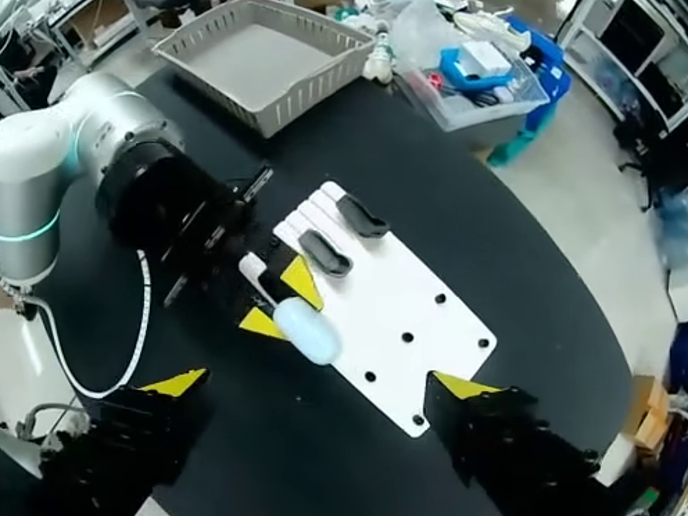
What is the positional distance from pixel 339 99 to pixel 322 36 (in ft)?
0.498

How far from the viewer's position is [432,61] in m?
0.625

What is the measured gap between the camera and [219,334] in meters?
0.317

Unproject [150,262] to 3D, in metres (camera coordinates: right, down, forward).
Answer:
(-0.260, 0.005, 0.333)

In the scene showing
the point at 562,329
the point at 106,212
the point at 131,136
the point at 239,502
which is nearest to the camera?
the point at 106,212

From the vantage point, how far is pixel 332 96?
418 mm

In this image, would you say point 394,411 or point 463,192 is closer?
point 394,411

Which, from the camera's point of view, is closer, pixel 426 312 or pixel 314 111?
pixel 426 312

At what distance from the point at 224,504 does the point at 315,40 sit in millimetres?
762

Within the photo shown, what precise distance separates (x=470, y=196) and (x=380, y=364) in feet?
0.848

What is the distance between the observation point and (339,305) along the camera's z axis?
12.86 inches

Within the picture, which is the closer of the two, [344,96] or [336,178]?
[336,178]

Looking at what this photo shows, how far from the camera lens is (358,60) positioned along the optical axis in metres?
0.387

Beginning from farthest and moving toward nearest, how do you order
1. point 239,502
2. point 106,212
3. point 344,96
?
point 344,96 → point 239,502 → point 106,212

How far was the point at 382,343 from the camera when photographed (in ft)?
1.043

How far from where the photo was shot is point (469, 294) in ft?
1.134

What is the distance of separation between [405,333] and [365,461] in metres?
0.164

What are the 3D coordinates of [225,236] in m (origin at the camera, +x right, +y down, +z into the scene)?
(-0.084, -0.016, 0.196)

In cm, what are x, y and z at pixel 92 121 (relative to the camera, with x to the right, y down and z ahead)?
(-22.7, -13.1, 17.2)

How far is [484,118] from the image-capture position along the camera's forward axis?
22.35 inches

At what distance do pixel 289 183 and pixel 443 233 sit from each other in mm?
211

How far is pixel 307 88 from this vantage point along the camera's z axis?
14.10 inches

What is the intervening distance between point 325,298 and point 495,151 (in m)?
1.275
